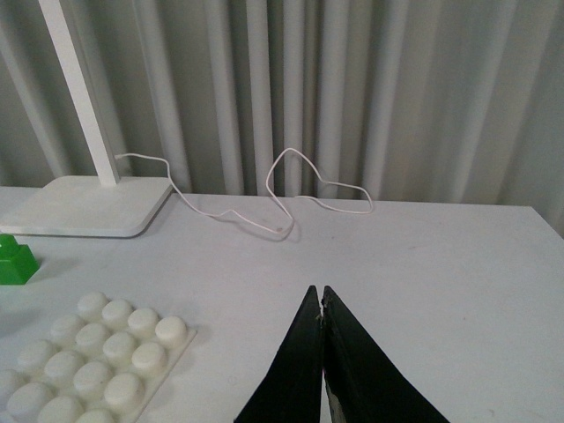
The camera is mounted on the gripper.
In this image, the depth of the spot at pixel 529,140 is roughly 22.1 in.
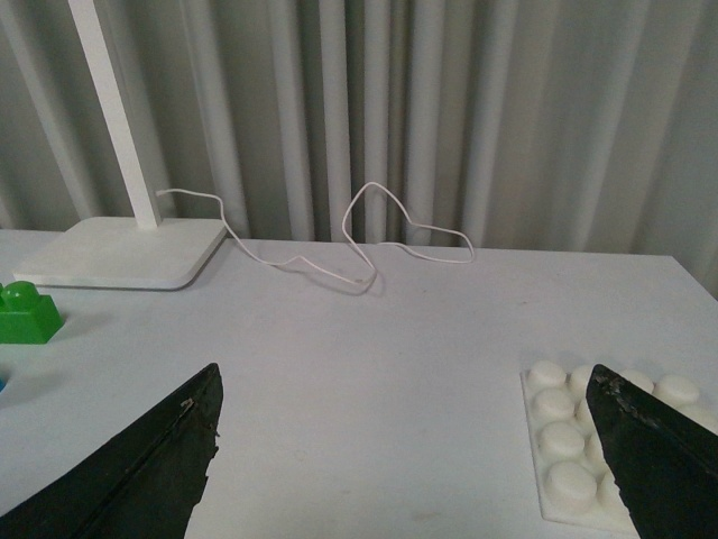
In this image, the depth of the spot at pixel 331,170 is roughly 22.6 in.
